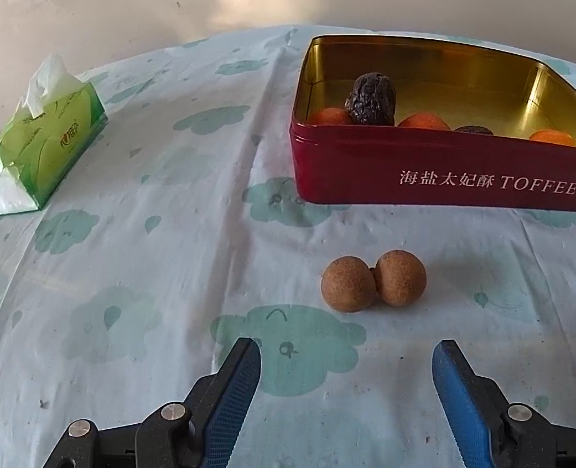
viewer distance to point column 65, row 203: 0.239 m
point column 498, row 268 depth value: 0.153 m
point column 333, row 90 distance from lens: 0.297 m
viewer distance to point column 453, row 391: 0.083 m
Euclidean distance point column 333, row 90 to point column 453, row 97: 0.115 m
point column 446, row 317 depth (from camera): 0.140 m
